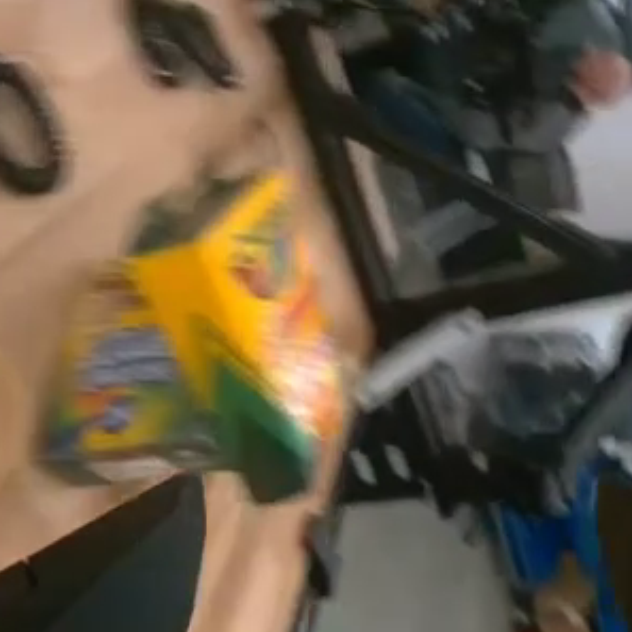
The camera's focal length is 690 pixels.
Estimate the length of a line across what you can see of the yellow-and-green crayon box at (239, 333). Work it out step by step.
Physical size ≈ 10.7 cm
Endpoints: (76, 314), (329, 344)
Size in the image = √((329 − 76)² + (344 − 314)²) = 255 px
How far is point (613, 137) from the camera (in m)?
3.834
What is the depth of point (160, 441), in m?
0.240
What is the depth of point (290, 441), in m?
0.231
